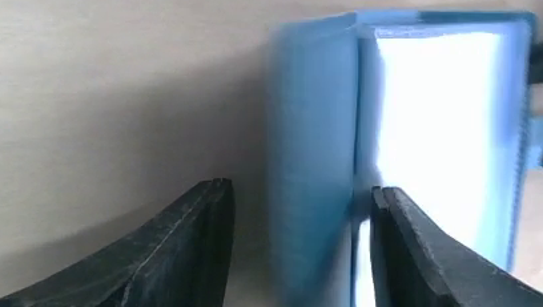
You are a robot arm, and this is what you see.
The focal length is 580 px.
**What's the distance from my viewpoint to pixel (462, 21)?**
Pixel (462, 21) sits about 161 mm away.

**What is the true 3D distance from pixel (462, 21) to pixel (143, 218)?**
roughly 104 mm

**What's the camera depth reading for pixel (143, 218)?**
It's 149 mm away.

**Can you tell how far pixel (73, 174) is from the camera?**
Around 137 mm.

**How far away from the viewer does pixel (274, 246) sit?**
Estimated at 172 mm.

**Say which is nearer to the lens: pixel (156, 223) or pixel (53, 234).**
Closer: pixel (156, 223)

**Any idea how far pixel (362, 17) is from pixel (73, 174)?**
Best guess: 85 mm.

